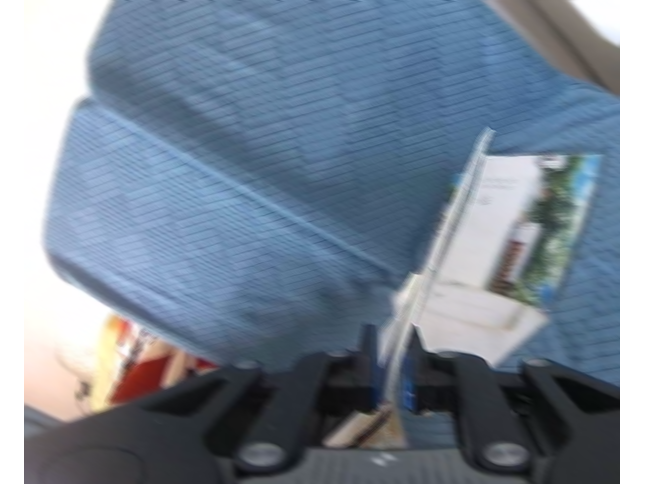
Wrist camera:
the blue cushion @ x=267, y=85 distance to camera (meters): 0.432
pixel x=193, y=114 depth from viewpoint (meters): 0.445
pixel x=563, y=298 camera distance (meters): 0.306
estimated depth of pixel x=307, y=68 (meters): 0.423
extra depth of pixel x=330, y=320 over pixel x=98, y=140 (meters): 0.153
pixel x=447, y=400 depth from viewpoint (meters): 0.088
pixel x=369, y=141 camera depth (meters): 0.467
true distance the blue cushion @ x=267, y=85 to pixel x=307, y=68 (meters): 0.047
